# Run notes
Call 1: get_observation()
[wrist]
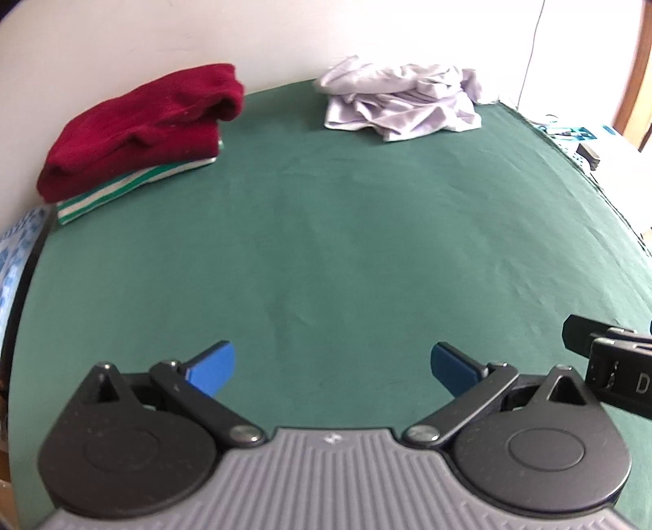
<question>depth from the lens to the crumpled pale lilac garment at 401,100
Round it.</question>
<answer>about 0.36 metres</answer>
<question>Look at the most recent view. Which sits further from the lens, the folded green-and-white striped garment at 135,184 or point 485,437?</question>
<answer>the folded green-and-white striped garment at 135,184</answer>
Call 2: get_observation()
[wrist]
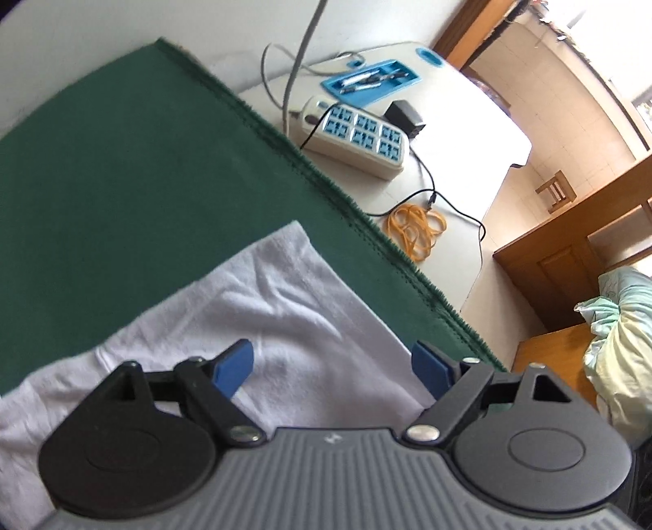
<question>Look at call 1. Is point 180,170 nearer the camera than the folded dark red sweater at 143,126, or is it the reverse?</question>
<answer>the folded dark red sweater at 143,126</answer>
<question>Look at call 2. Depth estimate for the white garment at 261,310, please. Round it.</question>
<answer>about 0.18 metres</answer>
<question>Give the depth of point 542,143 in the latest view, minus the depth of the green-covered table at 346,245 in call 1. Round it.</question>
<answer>1.54 metres</answer>
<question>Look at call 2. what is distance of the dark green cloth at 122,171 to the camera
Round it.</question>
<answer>about 0.19 metres</answer>
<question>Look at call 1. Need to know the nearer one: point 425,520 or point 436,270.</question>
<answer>point 425,520</answer>
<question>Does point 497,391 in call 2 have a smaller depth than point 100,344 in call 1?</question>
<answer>yes</answer>
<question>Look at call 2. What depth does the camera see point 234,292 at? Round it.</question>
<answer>about 0.18 metres</answer>
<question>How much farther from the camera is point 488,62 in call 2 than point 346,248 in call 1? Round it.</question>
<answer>1.37 metres</answer>
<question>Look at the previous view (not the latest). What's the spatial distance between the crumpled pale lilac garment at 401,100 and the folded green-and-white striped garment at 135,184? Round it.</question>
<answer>about 0.37 metres</answer>
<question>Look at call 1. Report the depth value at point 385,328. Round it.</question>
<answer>about 0.21 metres</answer>
